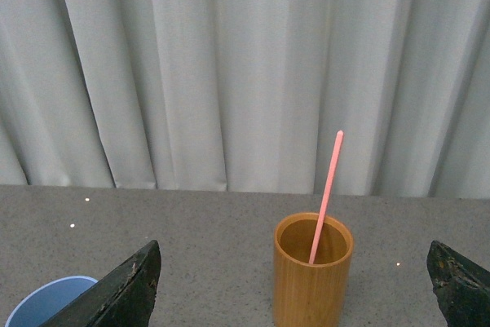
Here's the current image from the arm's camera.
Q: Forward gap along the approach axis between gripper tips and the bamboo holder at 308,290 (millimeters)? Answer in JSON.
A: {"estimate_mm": 143}
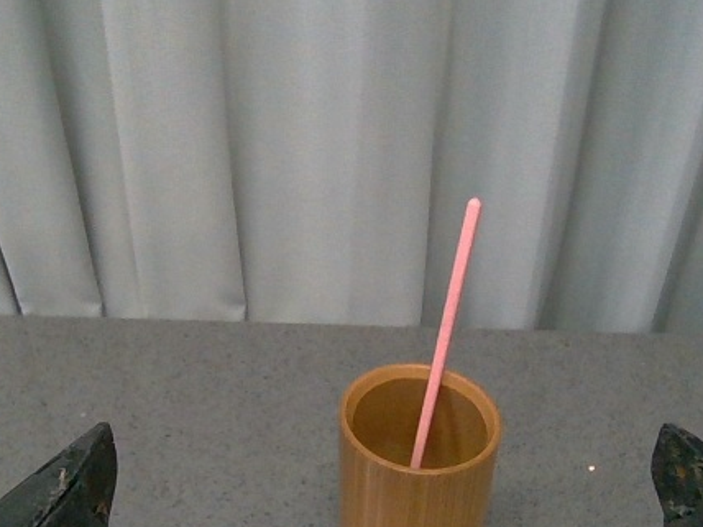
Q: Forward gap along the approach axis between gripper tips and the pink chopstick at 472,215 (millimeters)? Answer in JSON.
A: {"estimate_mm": 247}
